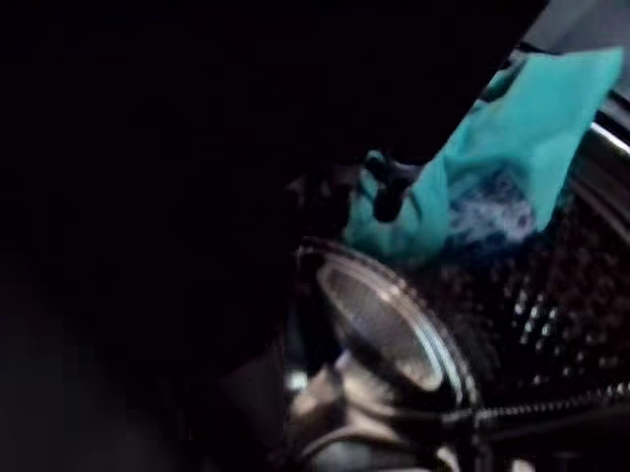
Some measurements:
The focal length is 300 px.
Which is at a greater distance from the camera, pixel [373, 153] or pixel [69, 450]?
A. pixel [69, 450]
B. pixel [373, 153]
B. pixel [373, 153]

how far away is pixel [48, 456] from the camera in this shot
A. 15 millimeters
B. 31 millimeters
B. 31 millimeters

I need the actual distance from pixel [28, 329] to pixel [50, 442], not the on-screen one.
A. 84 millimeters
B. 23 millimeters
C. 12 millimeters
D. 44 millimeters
C. 12 millimeters

